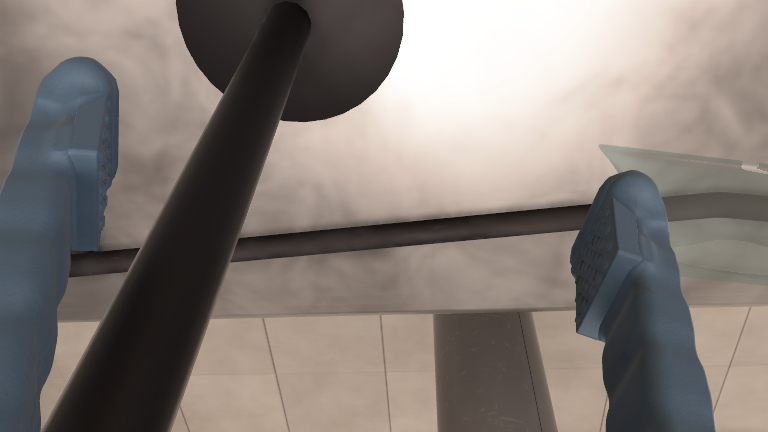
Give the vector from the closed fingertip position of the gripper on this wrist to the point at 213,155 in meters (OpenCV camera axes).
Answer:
(-0.048, -0.006, 0.031)

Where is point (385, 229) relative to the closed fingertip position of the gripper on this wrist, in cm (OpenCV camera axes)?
(0.7, 2.2, 24.8)

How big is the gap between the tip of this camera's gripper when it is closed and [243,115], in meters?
0.07

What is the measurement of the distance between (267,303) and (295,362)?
133.2 centimetres

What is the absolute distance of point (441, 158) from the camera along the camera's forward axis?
1.316ft

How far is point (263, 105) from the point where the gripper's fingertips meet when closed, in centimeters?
8.4

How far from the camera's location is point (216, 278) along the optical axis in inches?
6.85

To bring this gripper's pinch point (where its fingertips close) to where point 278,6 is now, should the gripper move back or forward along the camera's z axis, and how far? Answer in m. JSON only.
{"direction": "forward", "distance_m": 0.153}

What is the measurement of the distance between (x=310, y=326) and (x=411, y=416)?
44.0 cm

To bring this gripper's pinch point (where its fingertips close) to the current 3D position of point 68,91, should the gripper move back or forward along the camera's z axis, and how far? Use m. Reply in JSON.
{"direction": "back", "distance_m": 0.030}

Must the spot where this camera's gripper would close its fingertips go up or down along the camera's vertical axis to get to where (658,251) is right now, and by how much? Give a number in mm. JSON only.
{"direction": "down", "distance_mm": 21}

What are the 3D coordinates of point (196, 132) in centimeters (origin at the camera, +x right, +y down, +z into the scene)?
(-11.3, -5.0, 39.6)

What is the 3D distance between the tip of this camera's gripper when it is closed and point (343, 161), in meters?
0.23

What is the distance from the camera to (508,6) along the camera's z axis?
13.64 inches

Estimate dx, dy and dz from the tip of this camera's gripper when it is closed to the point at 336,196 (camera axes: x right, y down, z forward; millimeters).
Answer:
(-25, 0, 244)

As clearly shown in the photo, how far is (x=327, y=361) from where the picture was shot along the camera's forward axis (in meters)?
1.75

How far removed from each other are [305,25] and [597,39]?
157mm

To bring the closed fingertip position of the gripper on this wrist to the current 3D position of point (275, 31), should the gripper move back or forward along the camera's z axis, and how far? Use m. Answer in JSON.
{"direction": "forward", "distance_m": 0.123}

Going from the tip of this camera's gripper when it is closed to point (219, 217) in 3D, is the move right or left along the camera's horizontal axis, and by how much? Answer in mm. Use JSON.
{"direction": "left", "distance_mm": 41}

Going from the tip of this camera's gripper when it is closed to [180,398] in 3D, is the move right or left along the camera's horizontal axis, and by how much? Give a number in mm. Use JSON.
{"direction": "left", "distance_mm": 40}
